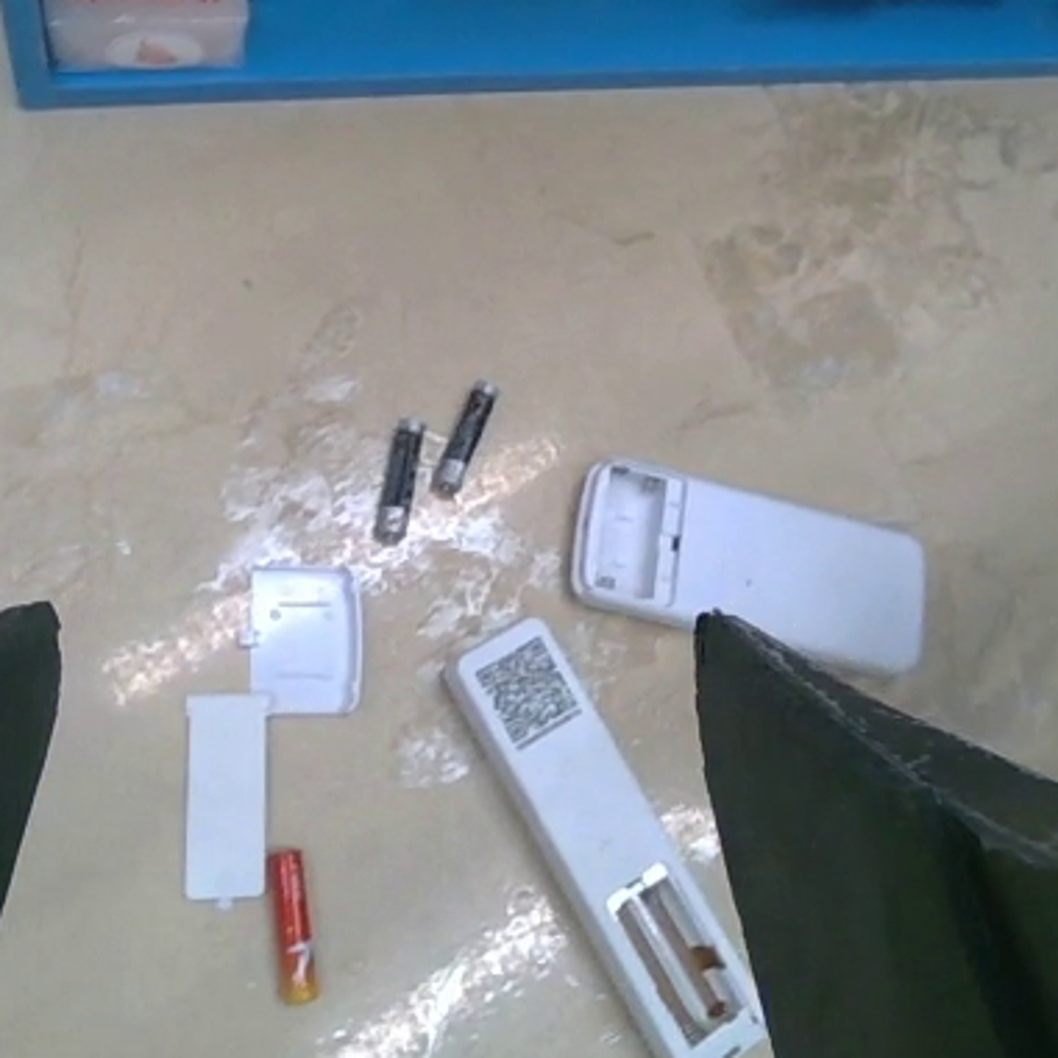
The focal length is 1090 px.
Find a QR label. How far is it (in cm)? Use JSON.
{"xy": [522, 683], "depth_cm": 35.0}
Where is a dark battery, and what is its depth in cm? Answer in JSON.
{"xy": [405, 446], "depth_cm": 38.4}
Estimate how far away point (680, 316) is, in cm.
43.3
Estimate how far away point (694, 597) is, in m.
0.38
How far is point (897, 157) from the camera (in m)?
0.49
